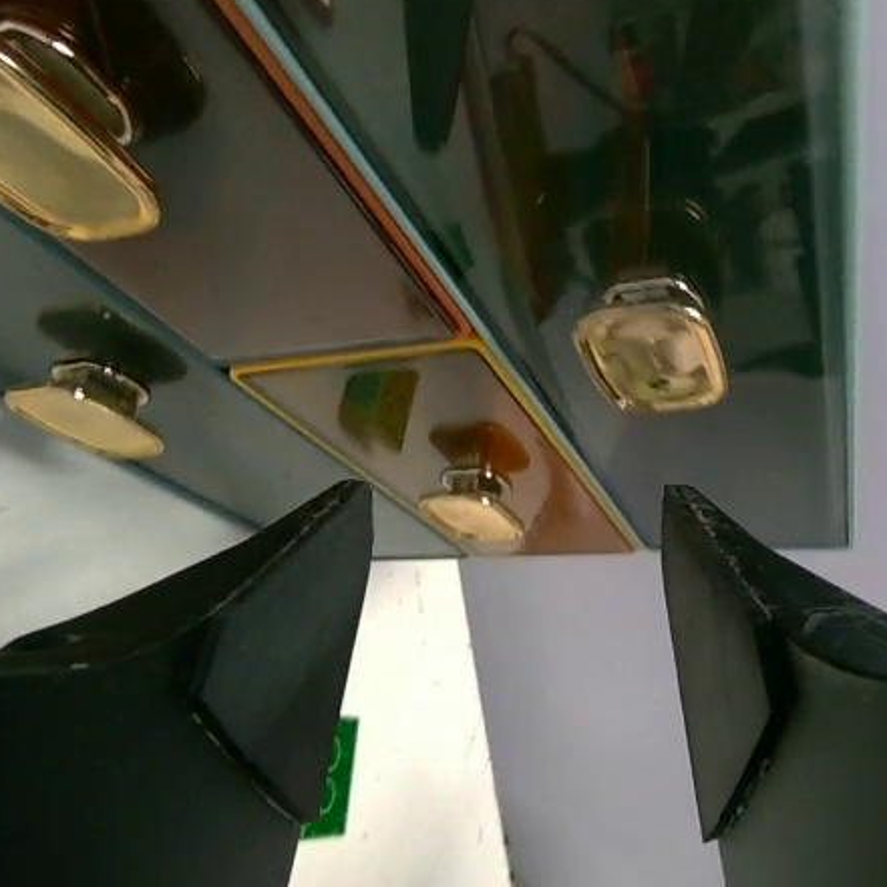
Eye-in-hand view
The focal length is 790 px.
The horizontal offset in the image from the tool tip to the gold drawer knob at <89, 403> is 0.109 m left.
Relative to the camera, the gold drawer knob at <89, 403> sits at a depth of 0.198 m.
